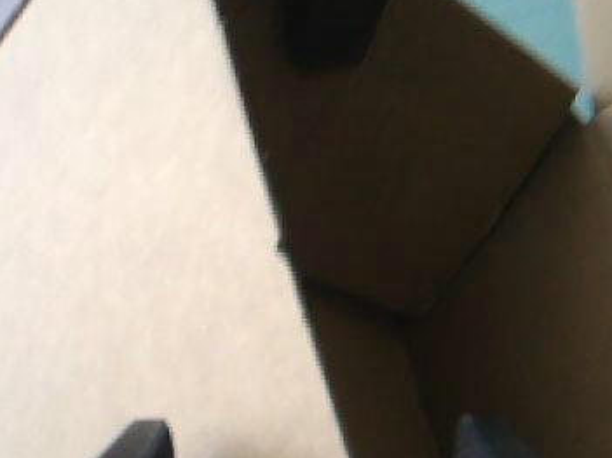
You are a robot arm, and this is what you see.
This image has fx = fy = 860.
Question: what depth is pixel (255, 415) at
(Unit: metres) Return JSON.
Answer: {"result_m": 0.116}

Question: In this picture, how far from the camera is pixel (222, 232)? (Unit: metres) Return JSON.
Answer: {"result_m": 0.129}

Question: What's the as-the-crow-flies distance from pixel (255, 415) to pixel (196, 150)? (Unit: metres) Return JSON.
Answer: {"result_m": 0.045}

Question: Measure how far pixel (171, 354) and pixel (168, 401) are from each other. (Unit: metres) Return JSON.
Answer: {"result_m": 0.007}

